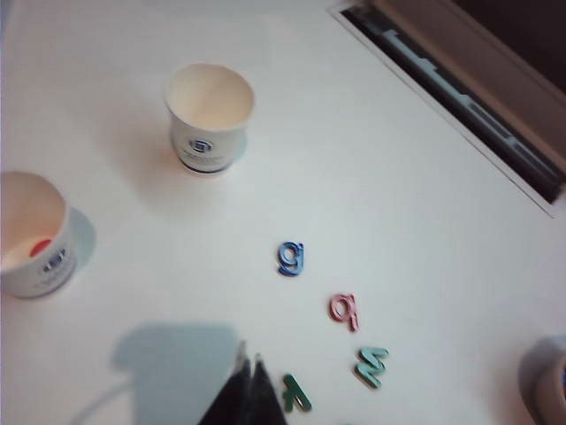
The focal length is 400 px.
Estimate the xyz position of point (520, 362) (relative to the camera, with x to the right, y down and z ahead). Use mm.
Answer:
(212, 138, 368)

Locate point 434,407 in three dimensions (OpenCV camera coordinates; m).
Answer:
(0.120, 0.161, 0.332)

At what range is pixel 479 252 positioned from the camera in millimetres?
417

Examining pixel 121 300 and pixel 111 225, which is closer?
pixel 121 300

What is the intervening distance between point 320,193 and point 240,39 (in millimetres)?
224

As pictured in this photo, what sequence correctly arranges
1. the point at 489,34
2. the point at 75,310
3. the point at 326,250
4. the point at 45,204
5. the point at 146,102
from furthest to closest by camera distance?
the point at 489,34, the point at 146,102, the point at 326,250, the point at 75,310, the point at 45,204

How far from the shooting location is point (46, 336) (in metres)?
0.29

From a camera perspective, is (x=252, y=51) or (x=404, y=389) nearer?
(x=404, y=389)

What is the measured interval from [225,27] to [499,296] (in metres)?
0.43

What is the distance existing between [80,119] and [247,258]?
0.21 meters

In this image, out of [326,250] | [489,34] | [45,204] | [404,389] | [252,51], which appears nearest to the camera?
[45,204]

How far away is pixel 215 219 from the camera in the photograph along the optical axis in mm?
367

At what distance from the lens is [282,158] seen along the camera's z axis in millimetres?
417

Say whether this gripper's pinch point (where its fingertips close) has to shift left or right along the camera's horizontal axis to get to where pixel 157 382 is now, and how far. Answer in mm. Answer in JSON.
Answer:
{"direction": "left", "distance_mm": 86}

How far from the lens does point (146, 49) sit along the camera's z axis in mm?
446

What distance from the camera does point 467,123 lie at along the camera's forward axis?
508mm

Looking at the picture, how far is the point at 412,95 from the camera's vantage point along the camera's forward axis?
0.51 metres

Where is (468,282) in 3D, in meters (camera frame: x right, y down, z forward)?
(0.177, 0.070, 0.397)

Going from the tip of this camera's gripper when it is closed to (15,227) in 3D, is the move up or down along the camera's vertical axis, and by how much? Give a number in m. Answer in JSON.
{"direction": "up", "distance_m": 0.025}

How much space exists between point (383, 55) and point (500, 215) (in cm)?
25.3

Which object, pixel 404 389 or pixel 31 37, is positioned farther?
pixel 31 37

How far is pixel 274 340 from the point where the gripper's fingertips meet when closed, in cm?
24.2

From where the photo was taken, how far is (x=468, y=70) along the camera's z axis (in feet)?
1.81

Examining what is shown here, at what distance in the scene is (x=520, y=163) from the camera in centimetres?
49.4

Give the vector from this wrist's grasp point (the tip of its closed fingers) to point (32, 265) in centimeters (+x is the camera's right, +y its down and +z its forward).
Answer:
(-14.3, -0.5, 14.4)

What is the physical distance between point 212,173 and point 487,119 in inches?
14.45

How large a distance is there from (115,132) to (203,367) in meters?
0.23
